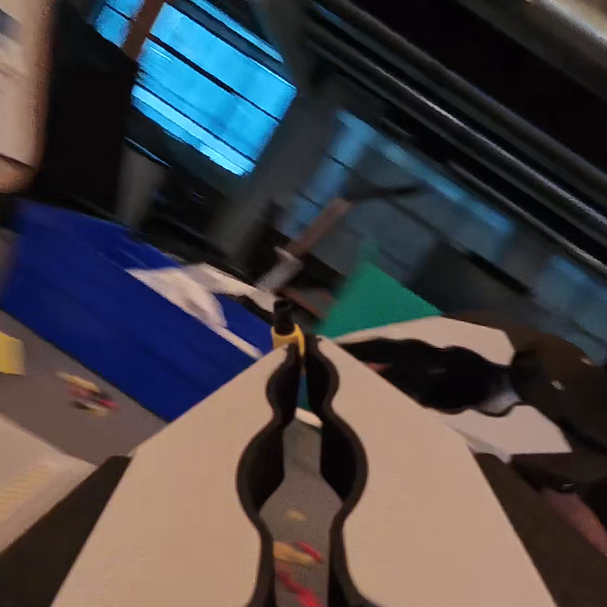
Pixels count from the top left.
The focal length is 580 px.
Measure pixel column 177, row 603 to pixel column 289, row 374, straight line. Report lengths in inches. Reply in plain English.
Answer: Straight-line distance, pixel column 177, row 603 to pixel column 289, row 374: 2in.
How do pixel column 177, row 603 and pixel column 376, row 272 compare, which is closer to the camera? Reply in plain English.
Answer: Comparing pixel column 177, row 603 with pixel column 376, row 272, the nearer to the camera is pixel column 177, row 603.
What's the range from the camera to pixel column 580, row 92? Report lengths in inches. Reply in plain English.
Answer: Pixel column 580, row 92 is at a depth of 192in.
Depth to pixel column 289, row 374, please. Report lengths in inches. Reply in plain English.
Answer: The camera is separated from pixel column 289, row 374 by 5in.
